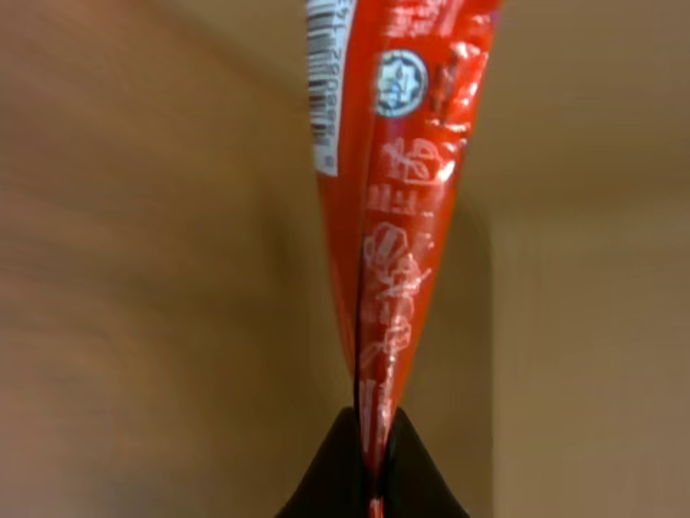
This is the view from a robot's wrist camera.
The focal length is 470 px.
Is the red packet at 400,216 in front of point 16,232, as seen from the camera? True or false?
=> true
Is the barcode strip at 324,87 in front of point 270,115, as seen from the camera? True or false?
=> true
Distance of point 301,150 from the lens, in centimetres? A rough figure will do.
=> 27 cm.
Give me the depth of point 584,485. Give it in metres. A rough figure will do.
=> Point 584,485 sits about 0.38 m away.
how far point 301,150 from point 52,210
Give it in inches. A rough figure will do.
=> It comes to 5 in.
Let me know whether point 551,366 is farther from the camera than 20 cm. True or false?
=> true
